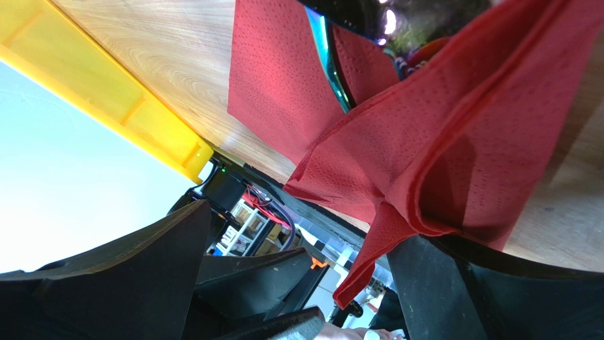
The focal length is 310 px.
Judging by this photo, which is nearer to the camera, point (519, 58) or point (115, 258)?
point (519, 58)

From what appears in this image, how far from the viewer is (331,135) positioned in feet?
0.359

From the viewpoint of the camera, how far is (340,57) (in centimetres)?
7.7

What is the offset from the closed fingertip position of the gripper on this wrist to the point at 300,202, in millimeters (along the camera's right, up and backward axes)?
(4, -26, -248)

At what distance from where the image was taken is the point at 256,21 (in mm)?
87

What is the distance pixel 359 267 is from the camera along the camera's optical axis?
0.098m

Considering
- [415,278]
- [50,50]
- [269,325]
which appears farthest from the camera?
[50,50]

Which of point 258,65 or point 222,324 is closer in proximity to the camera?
point 258,65

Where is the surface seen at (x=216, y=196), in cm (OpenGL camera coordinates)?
(-13.1, -4.4, -48.9)

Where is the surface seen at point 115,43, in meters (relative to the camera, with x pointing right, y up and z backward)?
(-0.151, 0.103, -0.249)

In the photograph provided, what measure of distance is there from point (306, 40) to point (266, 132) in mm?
113

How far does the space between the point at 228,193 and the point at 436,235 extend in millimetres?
428

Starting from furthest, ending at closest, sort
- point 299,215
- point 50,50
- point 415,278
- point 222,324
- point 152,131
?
point 299,215 > point 152,131 > point 50,50 > point 222,324 > point 415,278

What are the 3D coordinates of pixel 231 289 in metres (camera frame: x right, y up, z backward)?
(-0.038, -0.068, -0.172)

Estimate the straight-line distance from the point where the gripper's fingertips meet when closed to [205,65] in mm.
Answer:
83

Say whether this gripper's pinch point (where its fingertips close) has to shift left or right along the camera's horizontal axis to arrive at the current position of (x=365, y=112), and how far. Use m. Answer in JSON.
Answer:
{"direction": "right", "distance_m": 0.019}

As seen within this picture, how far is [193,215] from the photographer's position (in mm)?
126

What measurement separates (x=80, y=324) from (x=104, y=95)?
1.057 ft

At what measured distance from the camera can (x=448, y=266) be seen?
0.086 m

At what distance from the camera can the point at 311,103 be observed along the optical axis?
0.113 meters

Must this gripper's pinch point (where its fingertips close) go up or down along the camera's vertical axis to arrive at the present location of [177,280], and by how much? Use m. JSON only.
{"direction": "down", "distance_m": 0.023}

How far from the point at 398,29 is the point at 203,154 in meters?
0.464

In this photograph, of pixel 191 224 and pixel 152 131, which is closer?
pixel 191 224

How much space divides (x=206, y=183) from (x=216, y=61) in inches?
15.33

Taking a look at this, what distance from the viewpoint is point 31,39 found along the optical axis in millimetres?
253

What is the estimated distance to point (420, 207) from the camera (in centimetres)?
10.0

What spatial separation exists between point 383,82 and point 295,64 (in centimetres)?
3.1
